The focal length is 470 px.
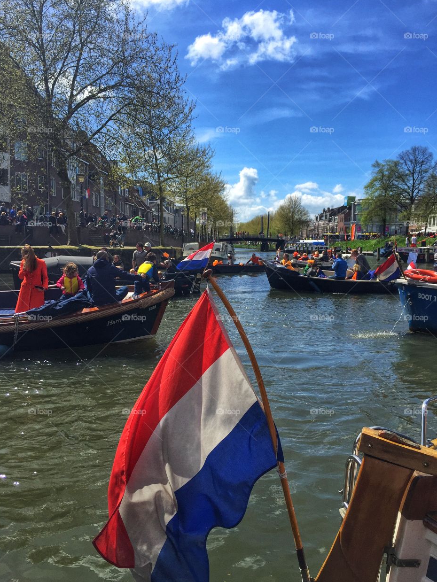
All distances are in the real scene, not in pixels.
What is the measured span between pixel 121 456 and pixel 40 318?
7380 millimetres

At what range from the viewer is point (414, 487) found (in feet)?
7.15

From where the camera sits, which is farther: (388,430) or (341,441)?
(341,441)

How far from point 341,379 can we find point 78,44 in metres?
22.5

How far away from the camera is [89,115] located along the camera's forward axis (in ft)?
81.5

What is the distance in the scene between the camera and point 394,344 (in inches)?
469

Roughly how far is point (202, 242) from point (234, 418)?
5796cm

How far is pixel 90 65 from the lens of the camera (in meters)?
23.8

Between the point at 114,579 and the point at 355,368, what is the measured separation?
7031mm

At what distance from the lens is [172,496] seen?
2752 millimetres

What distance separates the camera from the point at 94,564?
3858 millimetres

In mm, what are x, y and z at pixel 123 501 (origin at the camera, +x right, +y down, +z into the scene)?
(-550, 1226, 2745)

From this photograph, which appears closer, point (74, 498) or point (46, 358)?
point (74, 498)

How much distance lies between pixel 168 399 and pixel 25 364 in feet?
24.6

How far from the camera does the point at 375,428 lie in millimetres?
2405

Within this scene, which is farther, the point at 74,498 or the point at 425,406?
the point at 74,498

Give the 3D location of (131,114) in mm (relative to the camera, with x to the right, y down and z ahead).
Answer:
(-4521, -9140, 24475)

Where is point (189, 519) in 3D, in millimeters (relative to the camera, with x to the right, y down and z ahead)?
(-170, 1320, 2731)

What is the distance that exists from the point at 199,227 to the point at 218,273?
4015 cm

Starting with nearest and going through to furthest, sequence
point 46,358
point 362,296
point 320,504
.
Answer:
point 320,504 → point 46,358 → point 362,296

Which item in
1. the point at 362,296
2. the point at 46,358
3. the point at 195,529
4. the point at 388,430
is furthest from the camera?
the point at 362,296

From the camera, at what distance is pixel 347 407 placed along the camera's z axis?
7352 millimetres

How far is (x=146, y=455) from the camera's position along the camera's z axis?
2855mm
